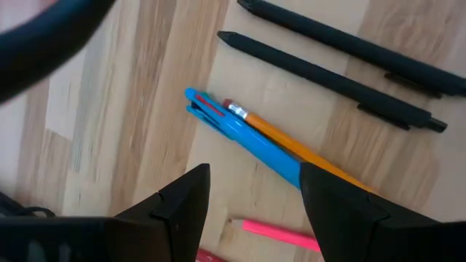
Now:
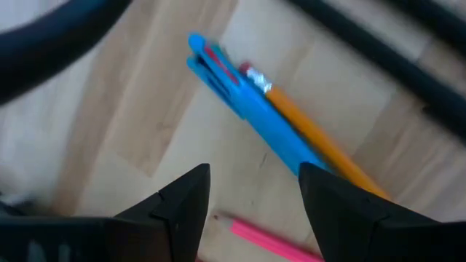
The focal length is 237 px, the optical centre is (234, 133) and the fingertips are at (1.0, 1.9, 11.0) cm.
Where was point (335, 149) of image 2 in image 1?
[304, 150]
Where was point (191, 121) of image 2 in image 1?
[197, 150]
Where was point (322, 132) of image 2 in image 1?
[292, 139]
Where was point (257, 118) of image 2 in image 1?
[243, 138]
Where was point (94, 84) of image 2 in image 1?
[125, 139]
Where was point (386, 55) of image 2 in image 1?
[322, 75]
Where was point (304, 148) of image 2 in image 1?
[282, 154]
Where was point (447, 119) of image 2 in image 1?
[376, 111]
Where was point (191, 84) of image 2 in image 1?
[192, 124]
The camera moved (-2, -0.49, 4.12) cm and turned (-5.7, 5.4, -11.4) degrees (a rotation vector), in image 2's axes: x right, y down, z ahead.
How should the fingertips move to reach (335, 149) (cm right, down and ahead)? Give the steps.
In image 1: (304, 150)
Lens distortion: small
Without the rotation = (304, 150) rotated by (5.7, -5.4, 11.4) degrees = (278, 137)
Disparity in x = 278 - 335 = -57 px
Pixels from centre = 278 - 234 = 44 px
Depth = (focal length · move right - pixels from centre · move ahead) / disparity = (237 · (-2) - 44 · 4.12) / (-57) = (-474 - 181.28) / (-57) = -655.28 / (-57) = 11.5 cm
Right of the camera = (x - centre x) · depth / focal length = (335 - 234) · 11.5 / 237 = 4.9 cm
Down from the camera = (y - centre y) · depth / focal length = (149 - 133) · 11.5 / 237 = 0.8 cm
Offset = (right, down, depth) - fingertips = (4.9, 0.8, 11.5) - (1.0, 1.9, 11.0) = (3.9, -1.1, 0.5) cm
Would closing now pinch that exact spot? maybe
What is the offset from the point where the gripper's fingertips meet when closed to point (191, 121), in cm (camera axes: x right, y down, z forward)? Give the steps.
In image 1: (197, 150)
Lens distortion: small
Without the rotation = (197, 150) rotated by (5.7, -5.4, 11.4) degrees = (174, 117)
Disparity in x = 174 - 191 = -17 px
Pixels from centre = 174 - 234 = -60 px
Depth = (focal length · move right - pixels from centre · move ahead) / disparity = (237 · (-2) - (-60) · 4.12) / (-17) = (-474 - (-247.2)) / (-17) = -226.8 / (-17) = 13.3 cm
Right of the camera = (x - centre x) · depth / focal length = (191 - 234) · 13.3 / 237 = -2.4 cm
Down from the camera = (y - centre y) · depth / focal length = (121 - 133) · 13.3 / 237 = -0.7 cm
Offset = (right, down, depth) - fingertips = (-2.4, -0.7, 13.3) - (1.0, 1.9, 11.0) = (-3.4, -2.6, 2.3) cm
Would closing now pinch that exact spot? no
